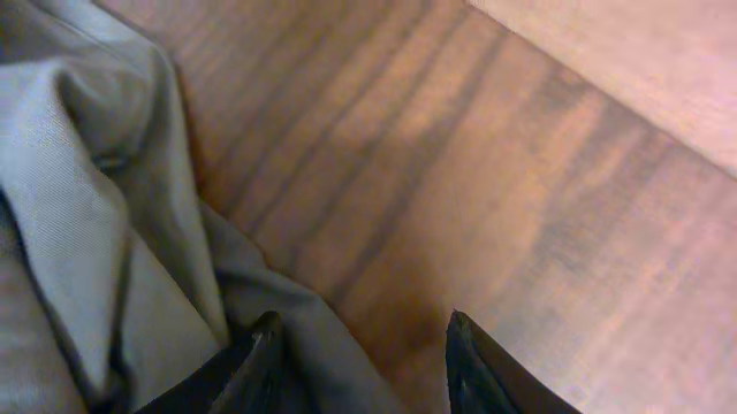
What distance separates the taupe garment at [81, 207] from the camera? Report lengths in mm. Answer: Close to 77 millimeters.
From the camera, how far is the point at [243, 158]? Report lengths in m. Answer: The depth is 0.114 meters.
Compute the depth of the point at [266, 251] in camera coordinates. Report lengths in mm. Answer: It's about 109 millimeters away.
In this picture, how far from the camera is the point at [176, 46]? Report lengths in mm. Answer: 122 millimeters or so.
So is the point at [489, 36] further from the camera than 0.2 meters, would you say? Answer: no
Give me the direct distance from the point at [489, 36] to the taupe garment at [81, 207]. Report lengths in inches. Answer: Best guess: 4.6 inches.
